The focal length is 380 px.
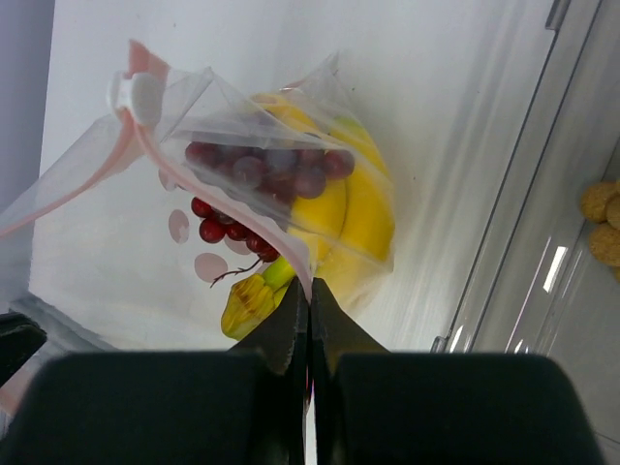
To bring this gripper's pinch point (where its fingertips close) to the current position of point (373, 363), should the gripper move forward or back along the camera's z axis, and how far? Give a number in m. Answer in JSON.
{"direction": "back", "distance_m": 0.115}

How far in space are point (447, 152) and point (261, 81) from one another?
0.656ft

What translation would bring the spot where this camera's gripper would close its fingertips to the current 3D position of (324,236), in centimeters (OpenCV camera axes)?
(0.8, -1.9, 7.8)

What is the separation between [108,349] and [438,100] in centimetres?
52.5

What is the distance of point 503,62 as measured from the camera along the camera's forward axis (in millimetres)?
285

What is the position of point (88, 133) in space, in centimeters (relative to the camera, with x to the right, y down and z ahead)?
(-30.6, -14.0, 51.0)

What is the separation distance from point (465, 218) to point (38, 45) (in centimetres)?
65.8

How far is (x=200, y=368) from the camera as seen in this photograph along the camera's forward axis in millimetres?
34

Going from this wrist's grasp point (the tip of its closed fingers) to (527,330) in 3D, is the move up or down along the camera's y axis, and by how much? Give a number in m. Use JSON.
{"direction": "down", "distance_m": 0.053}

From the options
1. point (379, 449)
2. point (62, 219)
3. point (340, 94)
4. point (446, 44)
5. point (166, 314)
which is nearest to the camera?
point (379, 449)

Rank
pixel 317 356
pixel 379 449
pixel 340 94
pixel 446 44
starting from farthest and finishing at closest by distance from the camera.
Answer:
1. pixel 340 94
2. pixel 446 44
3. pixel 317 356
4. pixel 379 449

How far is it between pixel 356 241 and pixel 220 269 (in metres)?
0.221

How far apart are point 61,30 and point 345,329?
25.77 inches

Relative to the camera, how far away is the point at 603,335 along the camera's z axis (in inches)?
10.53

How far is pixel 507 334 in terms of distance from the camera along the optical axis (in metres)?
0.296

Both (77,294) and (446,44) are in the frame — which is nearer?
(446,44)

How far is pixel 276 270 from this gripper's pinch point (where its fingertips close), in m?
0.094

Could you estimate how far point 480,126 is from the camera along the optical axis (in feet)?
0.968

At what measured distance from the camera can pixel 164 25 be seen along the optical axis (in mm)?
442

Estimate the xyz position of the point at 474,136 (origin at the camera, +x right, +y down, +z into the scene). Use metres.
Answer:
(0.127, -0.079, 0.298)

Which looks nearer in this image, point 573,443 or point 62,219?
point 573,443

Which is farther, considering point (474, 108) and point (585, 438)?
point (474, 108)

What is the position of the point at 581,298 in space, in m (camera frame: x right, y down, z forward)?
(0.194, 0.045, 0.272)

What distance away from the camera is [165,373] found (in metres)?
0.033

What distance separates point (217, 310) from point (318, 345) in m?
0.361

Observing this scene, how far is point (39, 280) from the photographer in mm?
603

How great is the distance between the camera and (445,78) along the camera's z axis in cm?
30.5
